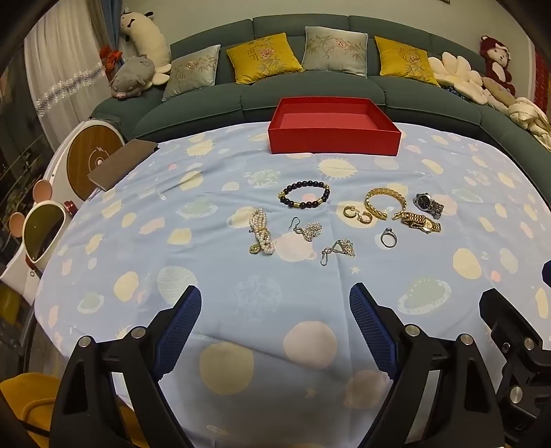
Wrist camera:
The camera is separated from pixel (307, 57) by 40.4 inches.
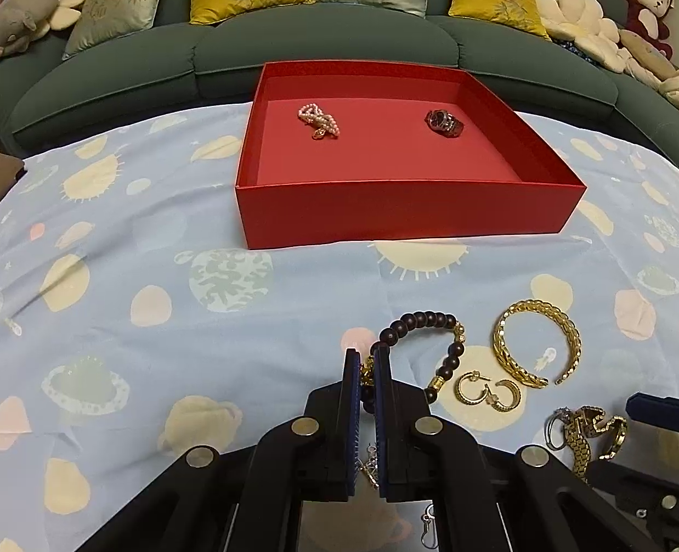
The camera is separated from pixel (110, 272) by 7.8 inches.
